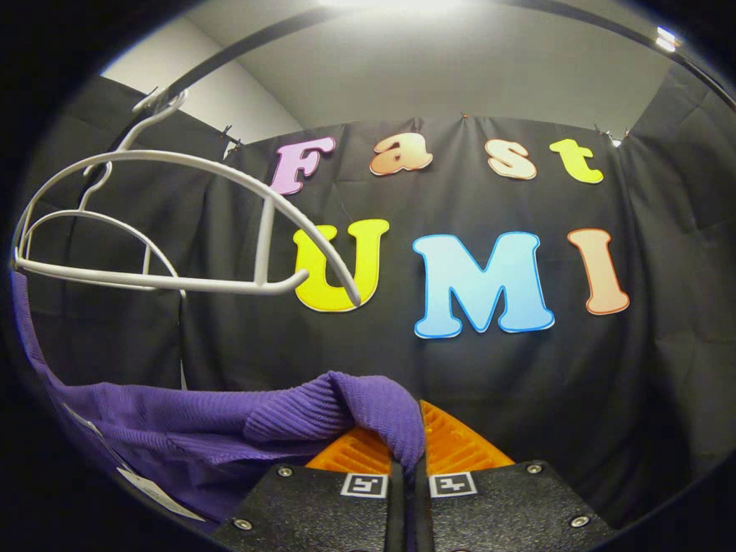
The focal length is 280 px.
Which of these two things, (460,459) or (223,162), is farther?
(223,162)

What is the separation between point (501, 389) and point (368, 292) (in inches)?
17.74

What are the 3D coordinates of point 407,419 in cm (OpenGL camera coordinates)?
(1.5, -7.2, -10.2)

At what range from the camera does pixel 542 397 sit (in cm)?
48.2

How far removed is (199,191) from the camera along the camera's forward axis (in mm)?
1006

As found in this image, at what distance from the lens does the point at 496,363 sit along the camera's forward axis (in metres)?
0.54

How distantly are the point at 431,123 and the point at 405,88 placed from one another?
1.49 m

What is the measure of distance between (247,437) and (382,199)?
2.739 ft

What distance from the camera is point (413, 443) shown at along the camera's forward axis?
8.8 centimetres

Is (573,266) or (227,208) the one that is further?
(227,208)

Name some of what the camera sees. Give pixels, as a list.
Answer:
- pale label [156, 493]
- black cloth wall [667, 372]

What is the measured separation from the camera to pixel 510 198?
0.70m

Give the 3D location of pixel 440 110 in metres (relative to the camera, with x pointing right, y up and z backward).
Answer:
(0.628, 1.846, -2.093)

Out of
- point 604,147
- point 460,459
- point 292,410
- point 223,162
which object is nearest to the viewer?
point 460,459

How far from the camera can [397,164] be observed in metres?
0.88

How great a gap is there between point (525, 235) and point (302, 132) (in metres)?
1.07

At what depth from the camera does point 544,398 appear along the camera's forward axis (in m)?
0.48

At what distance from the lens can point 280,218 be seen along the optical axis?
0.94 metres
